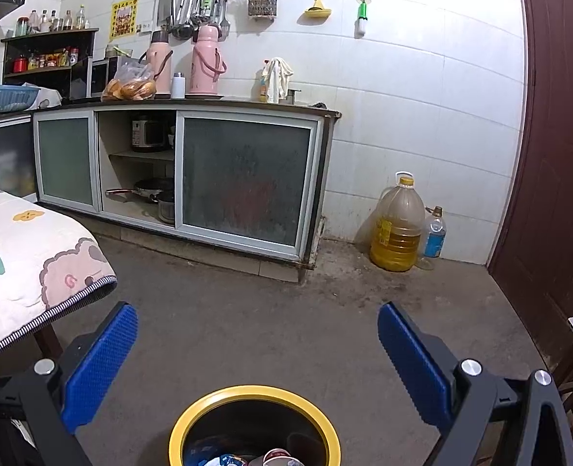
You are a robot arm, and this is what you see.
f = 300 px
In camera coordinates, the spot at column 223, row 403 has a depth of 0.5 m.
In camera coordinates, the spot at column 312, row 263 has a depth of 1.3 m.
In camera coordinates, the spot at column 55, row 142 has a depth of 1.3 m.
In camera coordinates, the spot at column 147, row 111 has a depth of 1.4 m.
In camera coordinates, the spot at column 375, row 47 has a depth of 1.3 m.
